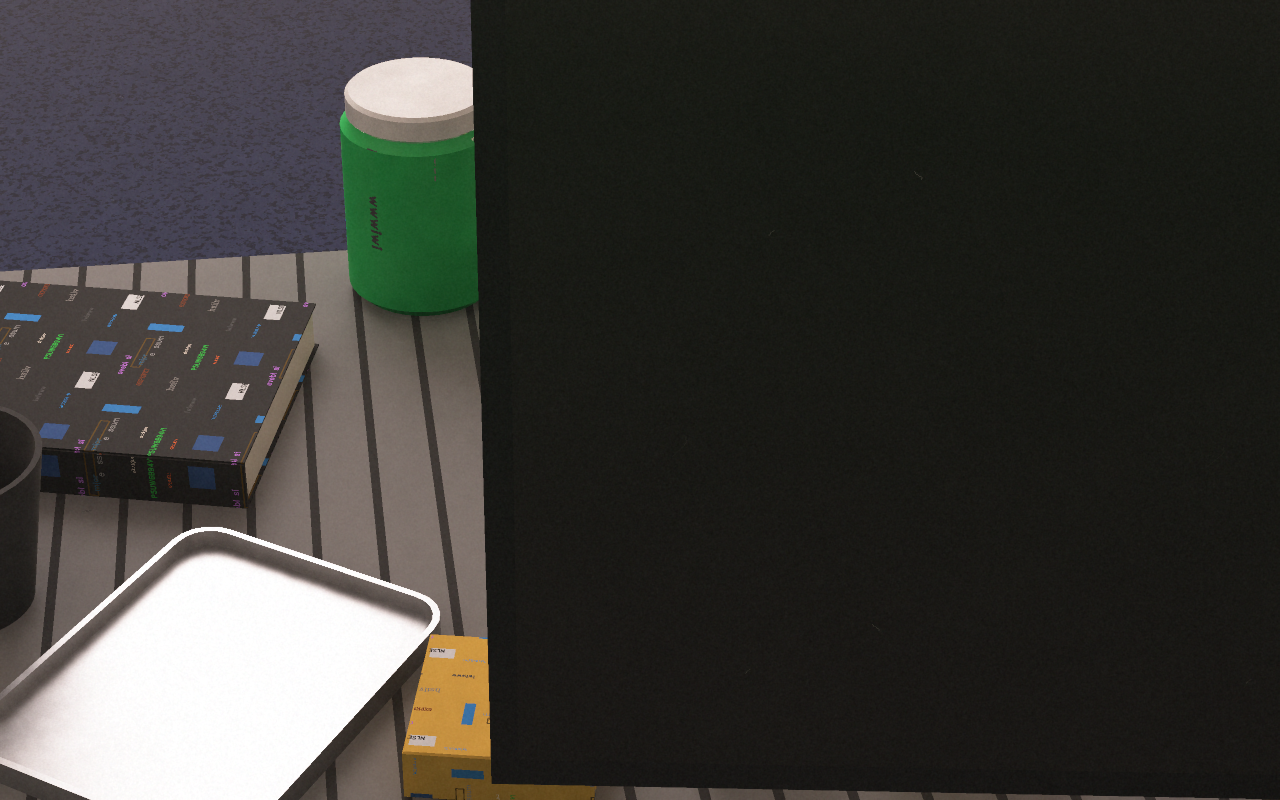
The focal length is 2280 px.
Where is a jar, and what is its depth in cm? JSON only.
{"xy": [411, 185], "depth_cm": 120.8}
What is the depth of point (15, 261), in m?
2.58
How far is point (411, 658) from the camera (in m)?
1.00
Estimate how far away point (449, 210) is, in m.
1.22
